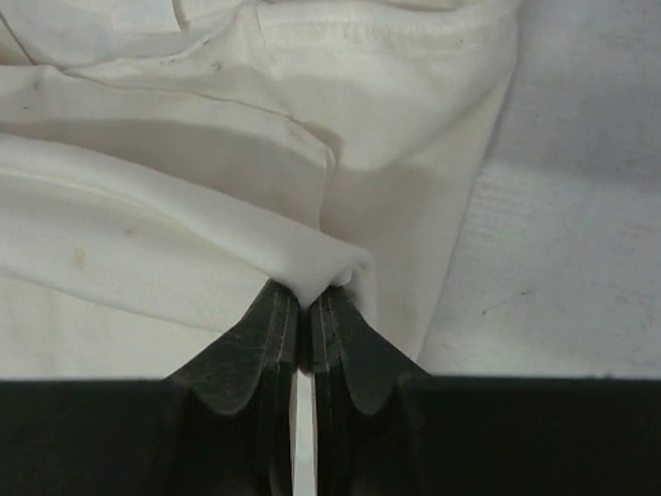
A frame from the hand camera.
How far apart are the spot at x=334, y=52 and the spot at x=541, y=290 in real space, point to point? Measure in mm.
118 millimeters
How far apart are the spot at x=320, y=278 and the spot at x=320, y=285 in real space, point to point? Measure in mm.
3 millimeters
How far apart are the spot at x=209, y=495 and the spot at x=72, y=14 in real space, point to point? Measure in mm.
217 millimeters
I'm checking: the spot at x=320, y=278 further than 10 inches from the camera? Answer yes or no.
no
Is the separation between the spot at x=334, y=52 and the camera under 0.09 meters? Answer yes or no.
no
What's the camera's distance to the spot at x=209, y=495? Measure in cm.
4.7 centimeters
